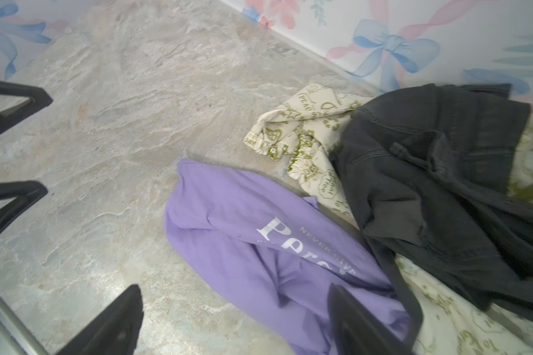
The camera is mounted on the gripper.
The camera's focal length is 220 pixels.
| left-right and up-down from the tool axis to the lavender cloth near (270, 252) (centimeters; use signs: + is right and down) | (+5.7, +17.5) |
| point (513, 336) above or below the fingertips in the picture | below |
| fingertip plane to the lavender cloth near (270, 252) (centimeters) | 19.3 |
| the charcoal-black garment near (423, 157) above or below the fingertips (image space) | above |
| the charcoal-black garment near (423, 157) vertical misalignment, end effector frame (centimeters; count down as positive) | +3.7 |
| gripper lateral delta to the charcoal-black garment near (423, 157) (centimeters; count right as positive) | +28.4 |
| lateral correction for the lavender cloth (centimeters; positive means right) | +5.7 |
